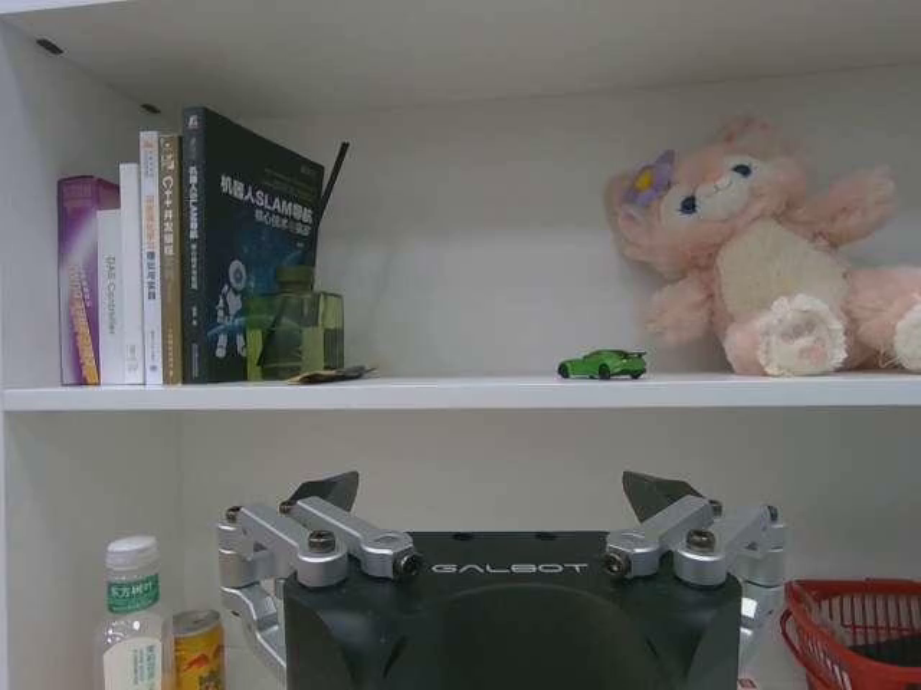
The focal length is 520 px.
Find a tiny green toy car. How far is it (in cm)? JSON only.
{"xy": [603, 364], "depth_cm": 44.6}
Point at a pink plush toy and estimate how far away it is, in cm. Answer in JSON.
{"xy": [763, 259], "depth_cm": 51.2}
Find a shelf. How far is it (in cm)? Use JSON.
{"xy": [461, 391], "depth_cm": 42.3}
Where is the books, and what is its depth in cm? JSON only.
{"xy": [189, 253], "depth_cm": 51.2}
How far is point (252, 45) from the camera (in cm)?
52.3
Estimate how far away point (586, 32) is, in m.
0.500
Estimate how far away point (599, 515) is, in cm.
64.7
